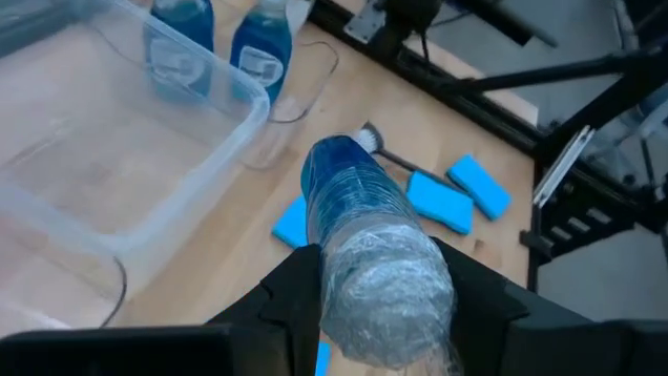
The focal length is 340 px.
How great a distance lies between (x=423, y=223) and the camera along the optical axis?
474 millimetres

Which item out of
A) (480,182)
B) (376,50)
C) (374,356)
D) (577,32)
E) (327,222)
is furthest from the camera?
(577,32)

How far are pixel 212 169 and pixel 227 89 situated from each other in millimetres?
101

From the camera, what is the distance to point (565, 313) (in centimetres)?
6.0

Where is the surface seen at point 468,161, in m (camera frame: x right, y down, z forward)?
(0.220, -0.044, 0.552)

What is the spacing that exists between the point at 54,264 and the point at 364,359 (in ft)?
1.147

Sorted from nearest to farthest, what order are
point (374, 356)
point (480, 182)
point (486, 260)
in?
point (374, 356) < point (486, 260) < point (480, 182)

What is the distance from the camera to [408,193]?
18.66 inches

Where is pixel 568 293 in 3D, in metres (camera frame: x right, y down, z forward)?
(1.131, 0.509, 1.607)

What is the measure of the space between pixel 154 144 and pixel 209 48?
0.128 m

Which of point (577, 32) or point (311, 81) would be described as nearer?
point (311, 81)

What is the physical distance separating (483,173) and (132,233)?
0.503m

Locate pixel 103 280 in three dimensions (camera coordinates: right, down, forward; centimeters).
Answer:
(-21.3, 8.6, 31.2)

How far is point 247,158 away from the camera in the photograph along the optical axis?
43.4cm

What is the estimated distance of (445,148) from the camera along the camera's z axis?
576 millimetres

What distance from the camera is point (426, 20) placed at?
1.848 feet

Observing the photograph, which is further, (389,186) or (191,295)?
(191,295)

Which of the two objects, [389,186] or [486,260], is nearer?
[389,186]

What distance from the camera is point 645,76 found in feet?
1.576

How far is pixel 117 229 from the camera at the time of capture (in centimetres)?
34.0

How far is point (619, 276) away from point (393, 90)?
1951mm

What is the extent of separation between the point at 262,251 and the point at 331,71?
344 mm

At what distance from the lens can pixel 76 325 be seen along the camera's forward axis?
28.9 centimetres
